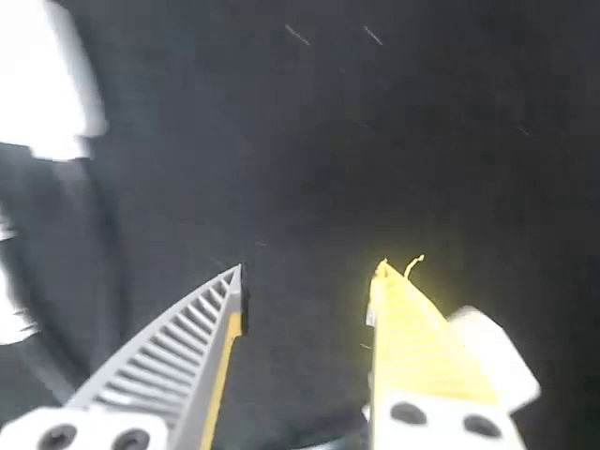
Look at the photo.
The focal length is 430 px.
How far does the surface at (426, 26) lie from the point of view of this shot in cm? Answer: Approximately 15.7 centimeters.
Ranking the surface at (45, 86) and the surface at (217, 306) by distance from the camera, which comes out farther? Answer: The surface at (45, 86).
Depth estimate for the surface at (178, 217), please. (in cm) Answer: Approximately 16.9 centimeters.
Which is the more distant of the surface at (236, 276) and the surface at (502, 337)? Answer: The surface at (502, 337).
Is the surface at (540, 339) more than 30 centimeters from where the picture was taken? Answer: No.
